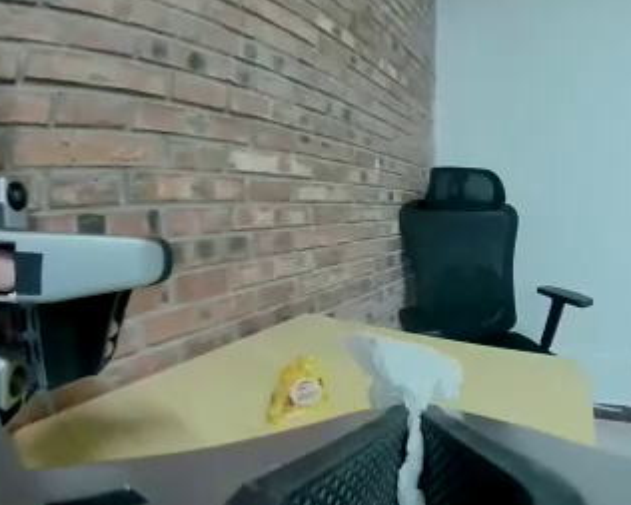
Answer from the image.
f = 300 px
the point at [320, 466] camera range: 2.5 inches
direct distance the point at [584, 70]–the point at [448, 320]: 49.2 inches
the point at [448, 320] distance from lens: 43.1 inches
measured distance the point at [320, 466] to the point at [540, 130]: 56.9 inches
